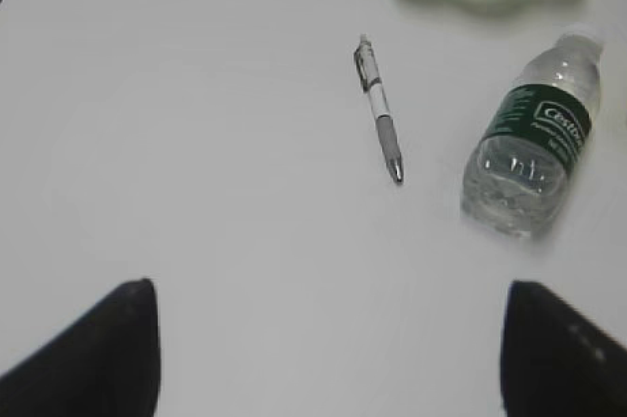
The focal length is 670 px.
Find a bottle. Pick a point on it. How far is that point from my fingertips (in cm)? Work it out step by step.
Where the fingertips would meet: pixel (328, 345), depth: about 12.0 cm
Bottle: pixel (522, 160), depth: about 38.7 cm
Forward = object depth - fingertip depth = 38.7 - 12.0 = 26.7 cm
Right of the fingertips: about 11.8 cm
Down from the fingertips: about -2.8 cm
Straight-line distance = sqrt(forward^2 + right^2 + down^2) = sqrt(26.7^2 + 11.8^2 + (-2.8)^2) = 29.3 cm
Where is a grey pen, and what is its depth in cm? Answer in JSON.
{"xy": [365, 61], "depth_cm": 51.2}
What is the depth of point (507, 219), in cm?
41.0
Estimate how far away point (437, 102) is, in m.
0.49
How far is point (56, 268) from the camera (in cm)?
39.4
